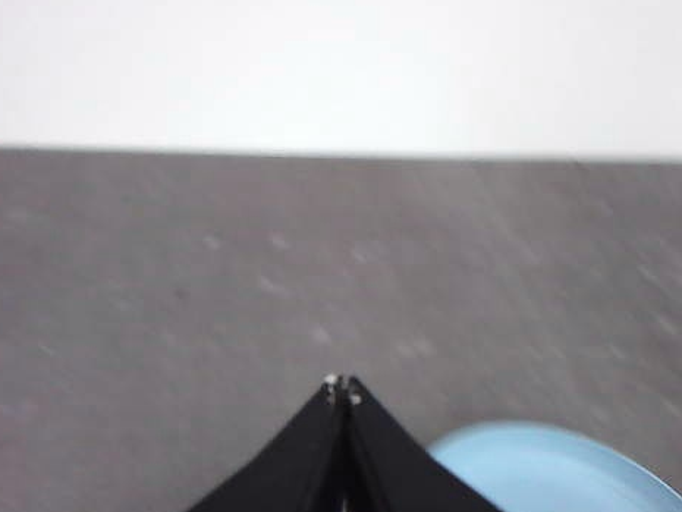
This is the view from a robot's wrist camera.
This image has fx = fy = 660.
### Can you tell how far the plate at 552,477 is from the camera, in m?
0.442 metres.

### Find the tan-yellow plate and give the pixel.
There isn't a tan-yellow plate in this view.

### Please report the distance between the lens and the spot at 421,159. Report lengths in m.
0.846 metres.

